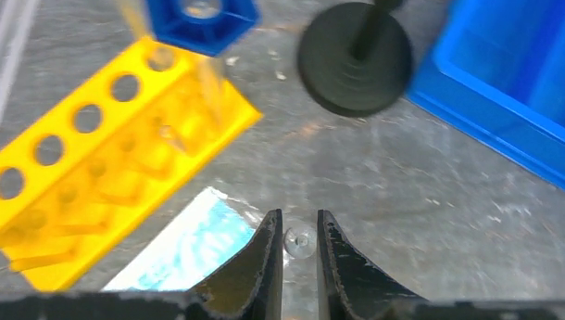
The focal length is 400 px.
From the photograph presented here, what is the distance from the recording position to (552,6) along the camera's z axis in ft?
1.263

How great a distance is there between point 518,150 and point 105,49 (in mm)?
386

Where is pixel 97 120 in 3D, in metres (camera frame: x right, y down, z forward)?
(-0.162, -0.035, 0.363)

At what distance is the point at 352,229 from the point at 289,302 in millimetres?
84

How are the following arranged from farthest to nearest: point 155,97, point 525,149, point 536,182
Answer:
point 536,182
point 525,149
point 155,97

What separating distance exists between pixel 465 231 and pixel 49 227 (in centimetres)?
35.1

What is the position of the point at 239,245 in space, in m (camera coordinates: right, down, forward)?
(-0.037, 0.074, 0.348)

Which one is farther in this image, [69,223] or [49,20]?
[49,20]

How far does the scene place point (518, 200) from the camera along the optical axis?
36.2 cm

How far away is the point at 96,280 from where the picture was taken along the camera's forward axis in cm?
34.2

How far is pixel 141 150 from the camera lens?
0.344 m

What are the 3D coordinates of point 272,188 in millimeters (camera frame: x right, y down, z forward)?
(-8, 26, 359)

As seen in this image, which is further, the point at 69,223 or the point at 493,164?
the point at 493,164

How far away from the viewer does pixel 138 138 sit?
0.345 meters

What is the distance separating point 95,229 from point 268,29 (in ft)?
0.763

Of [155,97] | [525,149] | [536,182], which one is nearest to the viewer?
[155,97]

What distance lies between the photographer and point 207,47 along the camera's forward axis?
190 mm

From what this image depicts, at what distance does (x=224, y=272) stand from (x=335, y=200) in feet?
0.907

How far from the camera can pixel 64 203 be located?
328 mm

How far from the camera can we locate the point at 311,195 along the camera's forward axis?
359mm

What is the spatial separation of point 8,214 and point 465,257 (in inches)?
14.01

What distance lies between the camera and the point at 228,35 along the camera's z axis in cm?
19.7

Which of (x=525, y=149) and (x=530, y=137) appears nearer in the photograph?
(x=530, y=137)
